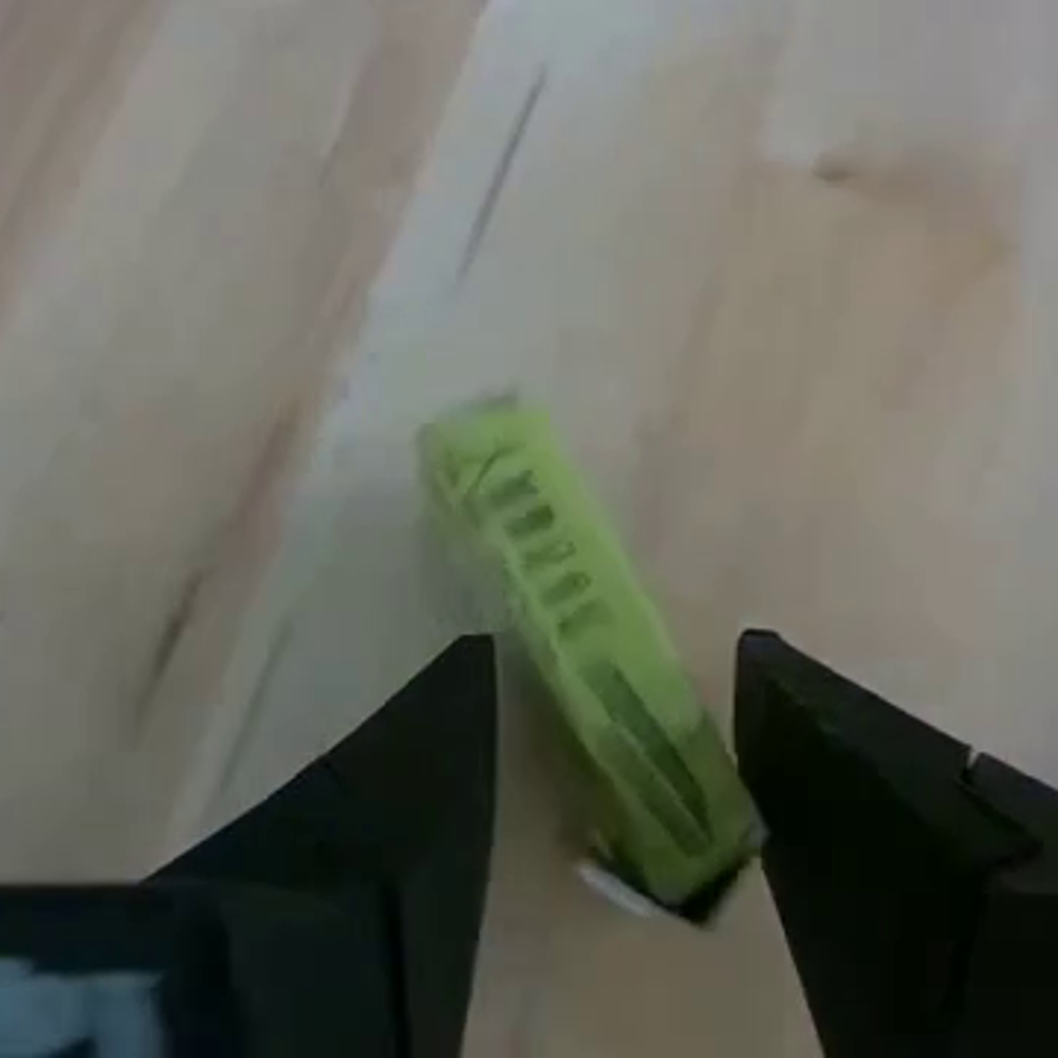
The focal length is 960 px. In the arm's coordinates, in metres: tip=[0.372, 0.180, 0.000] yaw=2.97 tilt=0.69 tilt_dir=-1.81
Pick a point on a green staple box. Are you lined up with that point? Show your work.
Green staple box: at (677, 827)
Going straight down, the gripper lands at: (641, 690)
Error right in the image ≈ 0.001 m
Error up in the image ≈ -0.016 m
Image right, in the arm's axes = (cos(yaw), sin(yaw)) = (cos(2.97), sin(2.97)) = (-0.985, 0.171)
Image up, in the arm's axes = (-sin(yaw), cos(yaw)) = (-0.171, -0.985)
Move = error right × image right + error up × image up = 0.001 × (-0.985, 0.171) + (-0.016) × (-0.171, -0.985) = (0.002, 0.016) m
New position = tip + move = (0.372, 0.180) + (0.002, 0.016) = (0.374, 0.196) m
Length of the move = √(0.002² + 0.016²) = 0.016 m
Lined up (within 0.02 m)? 0.016 < 0.02, so yes
